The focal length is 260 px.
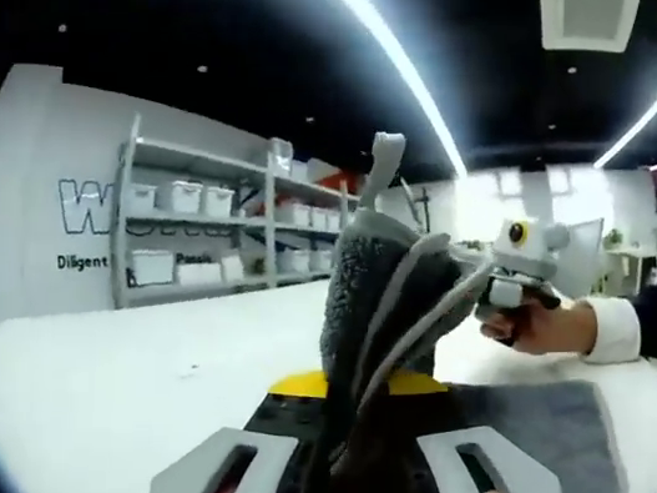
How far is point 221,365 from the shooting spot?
330mm

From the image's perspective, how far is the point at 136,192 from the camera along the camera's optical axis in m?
1.623

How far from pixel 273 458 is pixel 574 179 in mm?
6364

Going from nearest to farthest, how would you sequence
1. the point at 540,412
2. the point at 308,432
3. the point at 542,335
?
the point at 308,432 → the point at 540,412 → the point at 542,335

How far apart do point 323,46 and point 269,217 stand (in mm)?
1758

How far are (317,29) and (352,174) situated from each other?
11.699 feet

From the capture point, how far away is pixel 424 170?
17.720 feet

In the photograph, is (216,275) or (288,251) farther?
(288,251)

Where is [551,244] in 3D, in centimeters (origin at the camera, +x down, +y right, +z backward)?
(-0.4, 23.6, -20.9)

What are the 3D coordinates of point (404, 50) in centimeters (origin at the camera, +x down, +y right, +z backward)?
(-163.8, 58.6, -169.9)

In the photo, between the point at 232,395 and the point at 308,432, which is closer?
the point at 308,432

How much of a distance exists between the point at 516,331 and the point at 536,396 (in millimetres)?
86

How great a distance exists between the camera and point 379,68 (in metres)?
2.293

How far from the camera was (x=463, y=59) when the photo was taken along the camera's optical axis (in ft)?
6.533

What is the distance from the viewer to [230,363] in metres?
0.336

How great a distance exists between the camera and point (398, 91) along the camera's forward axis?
273.4 cm

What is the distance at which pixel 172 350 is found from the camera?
371 mm

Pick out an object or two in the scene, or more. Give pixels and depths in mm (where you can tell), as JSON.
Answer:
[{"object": "cloth", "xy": [546, 432], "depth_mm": 112}, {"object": "white table", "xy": [110, 376]}, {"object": "grey towel", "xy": [378, 288]}, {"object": "white cuff", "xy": [610, 327]}]
